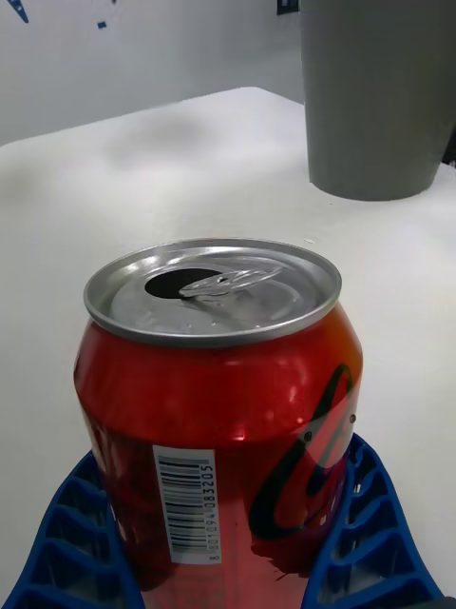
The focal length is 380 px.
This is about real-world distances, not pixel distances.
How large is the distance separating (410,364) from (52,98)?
1.410 metres

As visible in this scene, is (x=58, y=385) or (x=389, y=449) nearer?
(x=389, y=449)

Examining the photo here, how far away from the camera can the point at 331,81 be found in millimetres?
392

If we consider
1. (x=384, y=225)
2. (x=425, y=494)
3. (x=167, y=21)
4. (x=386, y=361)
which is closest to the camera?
(x=425, y=494)

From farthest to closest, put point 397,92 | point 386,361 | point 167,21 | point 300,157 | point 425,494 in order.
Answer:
point 167,21
point 300,157
point 397,92
point 386,361
point 425,494

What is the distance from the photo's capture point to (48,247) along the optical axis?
450mm

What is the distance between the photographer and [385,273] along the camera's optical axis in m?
0.366

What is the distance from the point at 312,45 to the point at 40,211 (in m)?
0.406

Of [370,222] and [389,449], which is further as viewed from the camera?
[370,222]

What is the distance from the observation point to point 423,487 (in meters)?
0.211

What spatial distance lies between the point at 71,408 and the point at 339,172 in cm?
39.2

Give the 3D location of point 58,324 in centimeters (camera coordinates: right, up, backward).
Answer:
(-15.2, -1.6, -34.2)

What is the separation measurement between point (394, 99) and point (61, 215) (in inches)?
16.98

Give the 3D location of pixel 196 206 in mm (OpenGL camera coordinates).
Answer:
(-38, 138, -510)

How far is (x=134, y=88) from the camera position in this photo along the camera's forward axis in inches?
52.75

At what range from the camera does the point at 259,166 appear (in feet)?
1.994

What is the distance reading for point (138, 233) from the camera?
46.0cm

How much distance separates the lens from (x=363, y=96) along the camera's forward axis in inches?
14.96

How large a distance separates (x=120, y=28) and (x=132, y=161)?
881 mm

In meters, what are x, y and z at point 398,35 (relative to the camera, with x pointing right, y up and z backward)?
(0.158, 0.246, -0.334)

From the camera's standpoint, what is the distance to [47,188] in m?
0.592

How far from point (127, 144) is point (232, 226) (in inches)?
15.97

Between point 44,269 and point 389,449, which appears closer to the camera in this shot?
point 389,449
